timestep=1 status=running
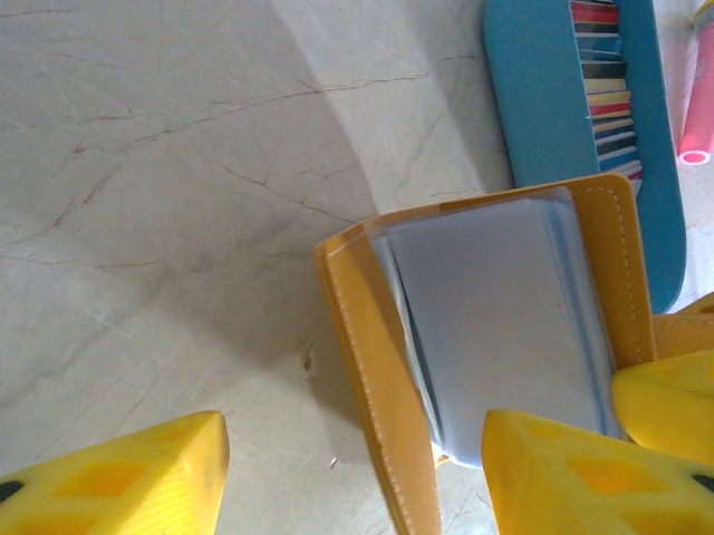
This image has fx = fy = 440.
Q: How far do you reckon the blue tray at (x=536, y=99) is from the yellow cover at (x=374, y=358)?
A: 0.148 metres.
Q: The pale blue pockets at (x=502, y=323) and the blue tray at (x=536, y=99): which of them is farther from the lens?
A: The blue tray.
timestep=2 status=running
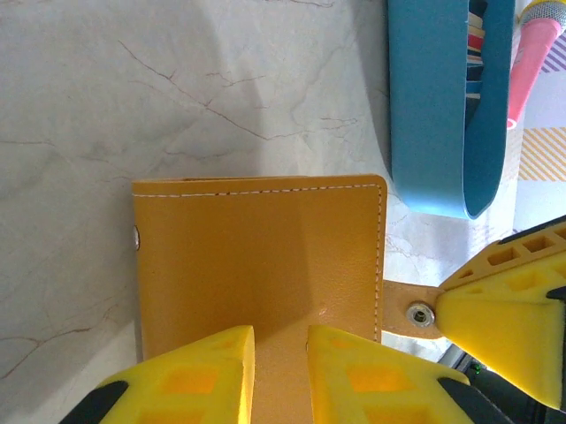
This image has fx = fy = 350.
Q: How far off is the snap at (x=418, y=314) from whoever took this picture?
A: 0.130 metres.
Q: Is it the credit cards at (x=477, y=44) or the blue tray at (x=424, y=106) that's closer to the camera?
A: The blue tray.
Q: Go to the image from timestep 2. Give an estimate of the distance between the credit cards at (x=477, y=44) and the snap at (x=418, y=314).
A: 0.195 metres.
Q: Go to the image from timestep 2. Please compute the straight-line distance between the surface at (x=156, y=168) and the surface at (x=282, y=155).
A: 0.056 metres.
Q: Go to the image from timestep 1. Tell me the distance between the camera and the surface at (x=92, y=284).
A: 0.107 metres.
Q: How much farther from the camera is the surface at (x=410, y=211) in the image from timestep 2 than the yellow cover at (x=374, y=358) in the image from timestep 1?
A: 0.140 metres.
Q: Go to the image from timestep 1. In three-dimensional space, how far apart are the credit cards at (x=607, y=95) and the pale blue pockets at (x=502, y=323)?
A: 0.173 metres.
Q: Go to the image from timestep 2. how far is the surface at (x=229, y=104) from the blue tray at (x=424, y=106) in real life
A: 0.115 metres.
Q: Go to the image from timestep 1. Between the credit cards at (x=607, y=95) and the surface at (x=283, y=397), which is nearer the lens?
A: The surface at (x=283, y=397).
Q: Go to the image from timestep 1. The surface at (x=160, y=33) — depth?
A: 0.118 metres.
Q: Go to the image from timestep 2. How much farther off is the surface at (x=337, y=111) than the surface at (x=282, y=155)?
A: 0.025 metres.
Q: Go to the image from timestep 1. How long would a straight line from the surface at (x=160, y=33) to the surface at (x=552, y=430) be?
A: 0.135 metres.
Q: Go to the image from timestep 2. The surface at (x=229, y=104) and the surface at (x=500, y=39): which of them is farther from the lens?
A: The surface at (x=500, y=39).
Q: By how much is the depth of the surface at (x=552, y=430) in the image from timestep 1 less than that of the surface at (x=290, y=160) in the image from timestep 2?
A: 0.070 metres.
